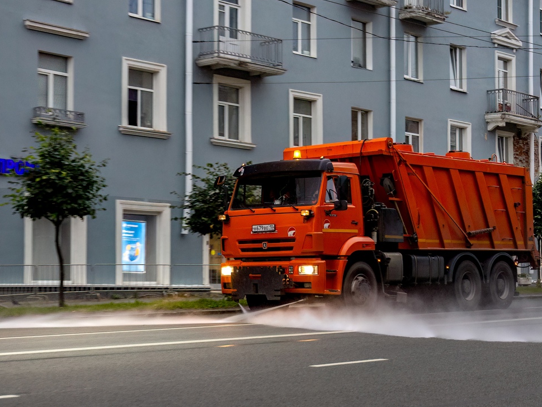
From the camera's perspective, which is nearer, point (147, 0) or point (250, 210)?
point (250, 210)

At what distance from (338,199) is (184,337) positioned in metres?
4.66

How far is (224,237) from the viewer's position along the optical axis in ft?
54.6

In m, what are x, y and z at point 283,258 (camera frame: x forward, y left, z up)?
(15.62, -0.22, -0.98)

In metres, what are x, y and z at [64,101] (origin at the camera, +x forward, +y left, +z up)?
(23.11, 5.37, 2.66)

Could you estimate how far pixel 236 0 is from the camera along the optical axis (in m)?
27.2

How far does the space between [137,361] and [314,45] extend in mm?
21434

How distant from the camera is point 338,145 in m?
18.0

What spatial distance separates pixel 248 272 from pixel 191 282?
9555mm

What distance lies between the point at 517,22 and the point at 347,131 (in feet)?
41.0

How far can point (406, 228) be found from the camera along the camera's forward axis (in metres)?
17.7

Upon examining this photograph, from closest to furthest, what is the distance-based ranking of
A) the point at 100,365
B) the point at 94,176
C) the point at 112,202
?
the point at 100,365 → the point at 94,176 → the point at 112,202

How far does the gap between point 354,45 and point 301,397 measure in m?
24.9

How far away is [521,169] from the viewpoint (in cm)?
2178

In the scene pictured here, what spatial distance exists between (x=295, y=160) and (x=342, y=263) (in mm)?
2051

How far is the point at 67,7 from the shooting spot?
75.9ft

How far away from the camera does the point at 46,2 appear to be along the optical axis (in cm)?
2271

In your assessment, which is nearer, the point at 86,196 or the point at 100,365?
the point at 100,365

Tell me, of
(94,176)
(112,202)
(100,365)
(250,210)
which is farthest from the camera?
(112,202)

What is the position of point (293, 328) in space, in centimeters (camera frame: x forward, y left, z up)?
(1439, -37, -203)

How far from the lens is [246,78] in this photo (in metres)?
27.0

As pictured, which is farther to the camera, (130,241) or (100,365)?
(130,241)

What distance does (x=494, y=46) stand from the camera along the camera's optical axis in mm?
36606
